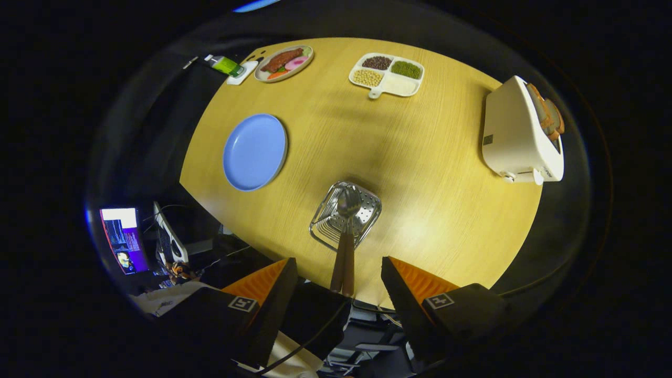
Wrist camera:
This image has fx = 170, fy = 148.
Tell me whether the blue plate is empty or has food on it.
The blue plate is empty.
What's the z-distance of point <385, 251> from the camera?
31.2 centimeters
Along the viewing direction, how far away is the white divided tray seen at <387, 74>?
28.5 centimeters
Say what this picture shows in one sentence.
It shows a gripper's view of a light wood table set with plates, a divided food tray, a wire basket and a white toaster.
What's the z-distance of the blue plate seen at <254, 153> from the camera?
37.8 centimeters
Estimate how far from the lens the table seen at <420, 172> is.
29.4 centimeters
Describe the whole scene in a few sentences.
A fisheye view looks down on a light wood table, with the two orange-tipped jaws of a gripper at the bottom edge. On the table are a blue plate, a white divided tray of small foods, a plate of colourful food items, a metal wire basket with a brown handle, and a white toaster with bread in it. The surroundings are dark, with a lit screen off to the left.
